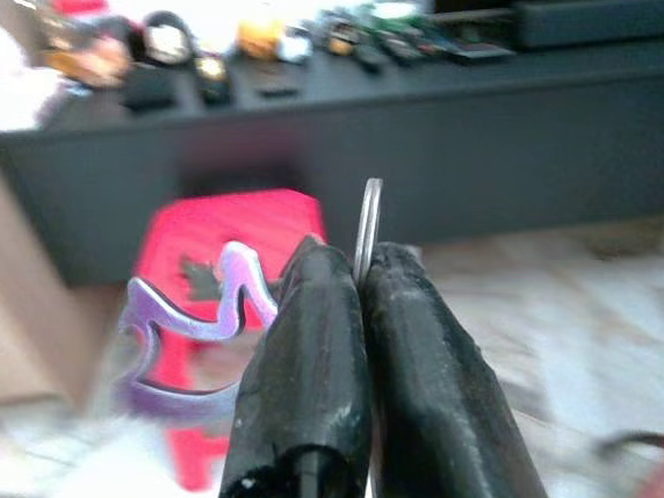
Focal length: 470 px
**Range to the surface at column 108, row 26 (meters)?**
Looks like 0.928 m.

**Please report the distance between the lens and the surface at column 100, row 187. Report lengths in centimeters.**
Roughly 87.3 cm from the viewpoint.

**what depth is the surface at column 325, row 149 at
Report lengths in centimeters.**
The camera is 88.3 cm from the surface at column 325, row 149.

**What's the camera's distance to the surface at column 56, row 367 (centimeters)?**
It's 92.4 cm away.

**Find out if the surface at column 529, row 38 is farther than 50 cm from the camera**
Yes

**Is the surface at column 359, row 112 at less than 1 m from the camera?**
Yes

